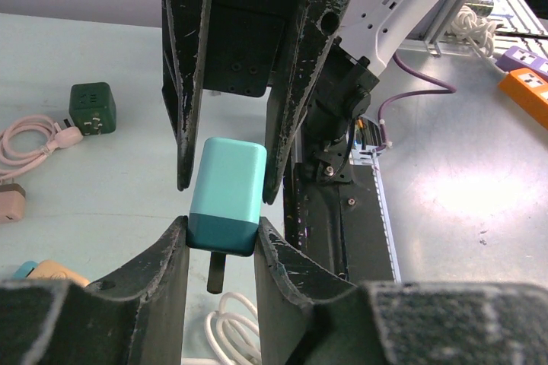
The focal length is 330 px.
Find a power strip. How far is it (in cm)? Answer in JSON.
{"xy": [518, 58], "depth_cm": 62.2}
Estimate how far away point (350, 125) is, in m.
0.480
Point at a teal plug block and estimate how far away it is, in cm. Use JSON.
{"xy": [227, 197], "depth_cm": 12.2}
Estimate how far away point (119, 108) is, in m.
0.543
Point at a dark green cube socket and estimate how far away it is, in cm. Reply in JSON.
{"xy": [92, 106], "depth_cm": 46.7}
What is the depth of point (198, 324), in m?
0.064
